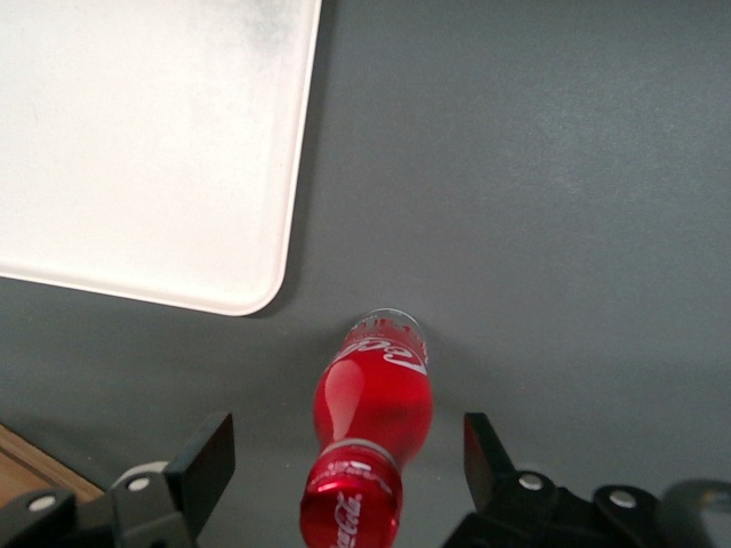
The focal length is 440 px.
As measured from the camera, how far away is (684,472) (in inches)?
11.44

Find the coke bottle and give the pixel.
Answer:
[371,438]

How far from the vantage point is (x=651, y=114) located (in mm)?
274

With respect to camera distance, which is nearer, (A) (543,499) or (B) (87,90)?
(A) (543,499)

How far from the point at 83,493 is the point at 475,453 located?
12.32 inches

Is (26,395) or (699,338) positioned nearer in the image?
(699,338)

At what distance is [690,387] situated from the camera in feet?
0.938

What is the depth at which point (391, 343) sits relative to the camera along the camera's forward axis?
0.212 meters

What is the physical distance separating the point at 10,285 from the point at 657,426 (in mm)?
456

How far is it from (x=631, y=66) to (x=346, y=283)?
0.226 meters

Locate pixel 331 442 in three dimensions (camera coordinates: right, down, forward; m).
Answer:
(-0.012, 0.053, 0.138)

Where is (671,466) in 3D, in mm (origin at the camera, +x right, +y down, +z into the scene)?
(200, 128, 291)

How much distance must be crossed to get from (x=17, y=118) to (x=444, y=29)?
0.294 metres

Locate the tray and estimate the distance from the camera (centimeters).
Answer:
(150, 150), 29.5 centimeters

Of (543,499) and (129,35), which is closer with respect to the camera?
(543,499)

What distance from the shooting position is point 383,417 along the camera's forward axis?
0.157 meters

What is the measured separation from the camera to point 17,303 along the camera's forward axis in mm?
310

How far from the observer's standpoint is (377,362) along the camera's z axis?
187 mm

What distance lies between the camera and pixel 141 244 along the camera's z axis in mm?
301
